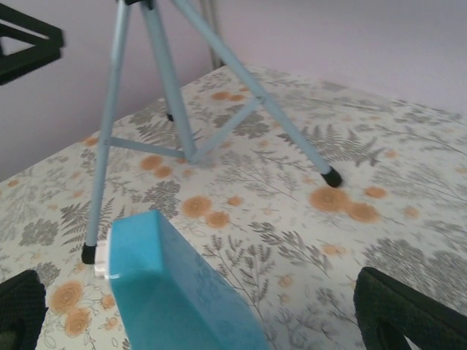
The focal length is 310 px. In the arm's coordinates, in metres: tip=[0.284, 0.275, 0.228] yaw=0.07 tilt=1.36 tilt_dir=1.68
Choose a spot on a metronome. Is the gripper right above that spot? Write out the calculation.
Metronome: at (176, 292)
Going straight down, the gripper lands: below the picture
Offset right in the picture ≈ -0.018 m
Offset up in the picture ≈ 0.021 m
Picture right, in the arm's axes = (cos(yaw), sin(yaw)) = (cos(0.07), sin(0.07)) = (0.998, 0.070)
Picture up, in the arm's axes = (-sin(yaw), cos(yaw)) = (-0.070, 0.998)
Move = offset right * picture right + offset up * picture up = -0.018 * (0.998, 0.070) + 0.021 * (-0.070, 0.998) = (-0.019, 0.020) m
New position = tip + move = (0.284, 0.275) + (-0.019, 0.020) = (0.265, 0.295) m
Length of the move = sqrt((-0.019)^2 + 0.020^2) = 0.028 m
Lined up (within 0.02 m)? 0.028 >= 0.02, so no
